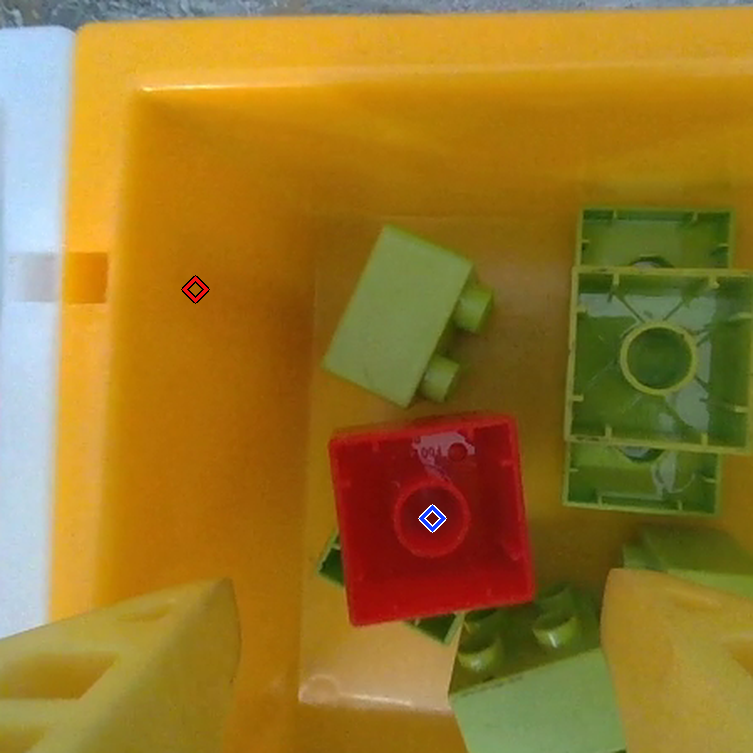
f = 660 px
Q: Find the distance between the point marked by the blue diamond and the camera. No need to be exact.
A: 5 inches.
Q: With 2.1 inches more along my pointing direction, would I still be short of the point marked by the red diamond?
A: No.
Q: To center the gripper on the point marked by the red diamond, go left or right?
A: Left.
